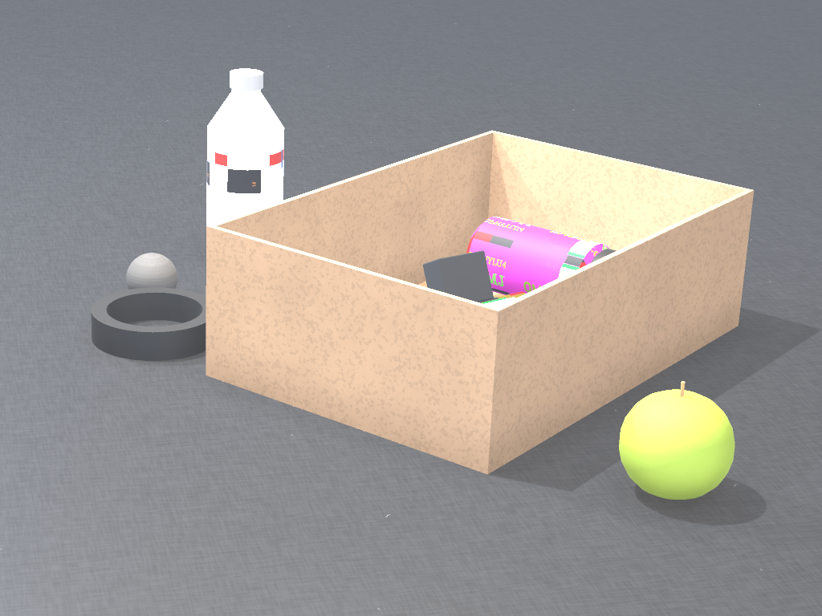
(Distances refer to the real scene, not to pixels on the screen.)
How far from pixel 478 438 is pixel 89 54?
1285mm

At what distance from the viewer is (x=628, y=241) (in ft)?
5.160

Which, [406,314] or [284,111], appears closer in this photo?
[406,314]

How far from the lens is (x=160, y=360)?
1.409 meters

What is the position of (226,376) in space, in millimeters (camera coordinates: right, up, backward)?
(-139, -52, -1373)

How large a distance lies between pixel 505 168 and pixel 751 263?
0.255 m

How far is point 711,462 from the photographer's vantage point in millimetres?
1187

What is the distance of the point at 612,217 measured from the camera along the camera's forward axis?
1.577m

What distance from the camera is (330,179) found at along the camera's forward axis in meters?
1.885

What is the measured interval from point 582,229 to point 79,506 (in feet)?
1.946

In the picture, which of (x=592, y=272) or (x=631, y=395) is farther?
(x=631, y=395)

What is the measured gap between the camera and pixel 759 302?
1591mm

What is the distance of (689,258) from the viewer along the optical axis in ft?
4.677

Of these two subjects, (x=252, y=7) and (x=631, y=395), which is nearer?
(x=631, y=395)

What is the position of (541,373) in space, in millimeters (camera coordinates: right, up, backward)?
(92, -46, -1273)

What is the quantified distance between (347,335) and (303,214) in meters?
0.173

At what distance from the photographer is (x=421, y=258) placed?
5.193 ft

